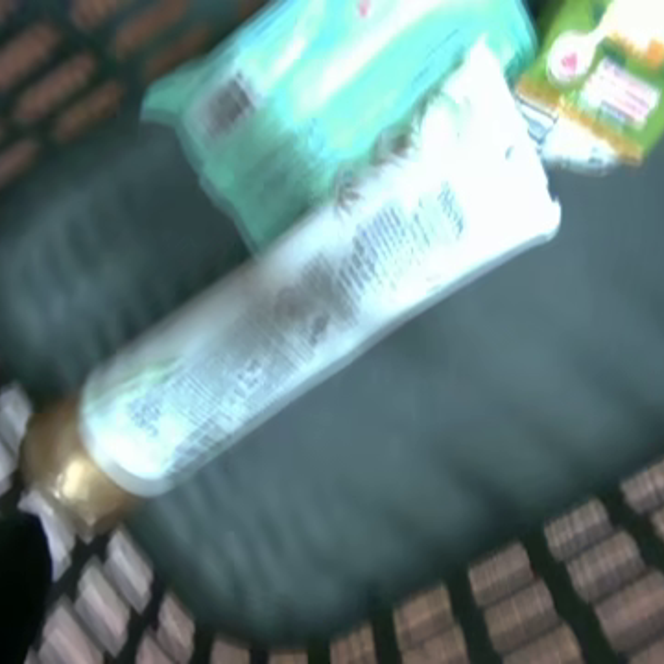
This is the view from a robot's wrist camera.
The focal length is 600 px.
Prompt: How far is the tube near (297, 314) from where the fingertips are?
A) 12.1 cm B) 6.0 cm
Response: A

